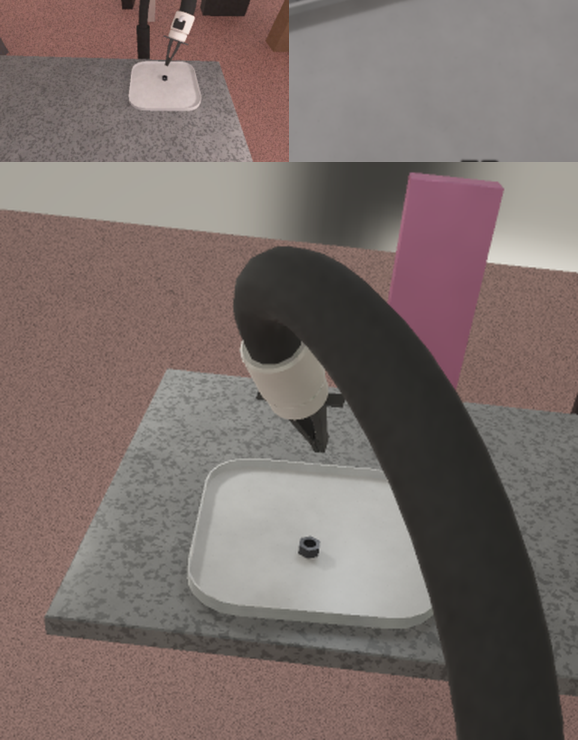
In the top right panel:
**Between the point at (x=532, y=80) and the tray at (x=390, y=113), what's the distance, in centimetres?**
9.9 centimetres.

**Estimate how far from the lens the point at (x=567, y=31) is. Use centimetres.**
32.1 centimetres.

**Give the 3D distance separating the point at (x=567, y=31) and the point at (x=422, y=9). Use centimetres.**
10.4 centimetres.

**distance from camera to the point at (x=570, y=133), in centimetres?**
31.1 centimetres.

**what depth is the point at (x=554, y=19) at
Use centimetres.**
32.2 centimetres.

